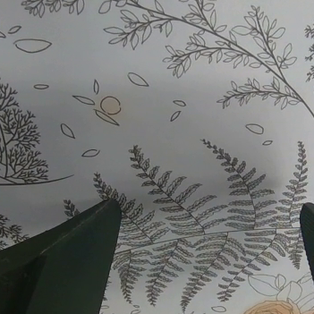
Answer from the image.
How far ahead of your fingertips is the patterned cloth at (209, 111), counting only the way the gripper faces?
2.5 centimetres.
